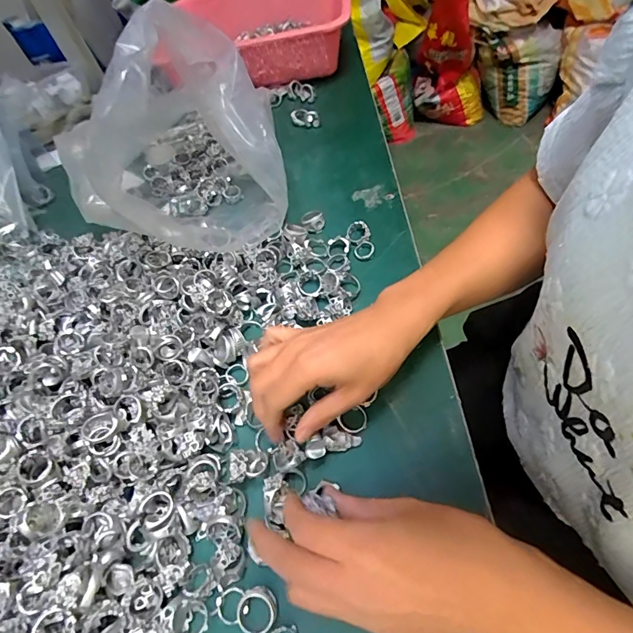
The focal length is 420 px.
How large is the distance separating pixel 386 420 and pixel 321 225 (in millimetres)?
224

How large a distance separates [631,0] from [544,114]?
5.431 feet

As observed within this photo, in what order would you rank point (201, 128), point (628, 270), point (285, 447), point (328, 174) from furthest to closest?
point (201, 128)
point (328, 174)
point (285, 447)
point (628, 270)

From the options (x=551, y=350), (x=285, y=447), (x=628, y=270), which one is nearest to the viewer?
(x=628, y=270)

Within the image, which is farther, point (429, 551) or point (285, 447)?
point (285, 447)

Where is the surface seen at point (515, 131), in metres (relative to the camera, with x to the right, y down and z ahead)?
(0.764, -0.707, 1.597)

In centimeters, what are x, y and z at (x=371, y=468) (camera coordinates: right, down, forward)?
(4.2, 11.4, 31.8)

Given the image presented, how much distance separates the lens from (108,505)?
1.016ft

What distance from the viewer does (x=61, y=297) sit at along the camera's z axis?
1.354 ft

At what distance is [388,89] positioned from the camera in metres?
1.583

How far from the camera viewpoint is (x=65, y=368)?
0.348 metres

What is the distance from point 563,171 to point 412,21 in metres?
1.675

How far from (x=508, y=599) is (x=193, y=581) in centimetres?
20.4

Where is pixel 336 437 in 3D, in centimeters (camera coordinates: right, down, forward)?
(1.6, 9.4, 33.1)

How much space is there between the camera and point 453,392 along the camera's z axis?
0.336 m

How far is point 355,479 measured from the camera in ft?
1.039

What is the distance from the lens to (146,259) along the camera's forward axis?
443mm

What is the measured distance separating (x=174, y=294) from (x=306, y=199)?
0.624 feet

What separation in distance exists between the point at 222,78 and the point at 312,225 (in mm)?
163

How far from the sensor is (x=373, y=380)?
288 millimetres

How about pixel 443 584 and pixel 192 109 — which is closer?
pixel 443 584

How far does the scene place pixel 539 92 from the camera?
1561mm

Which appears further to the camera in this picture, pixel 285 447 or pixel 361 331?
pixel 285 447
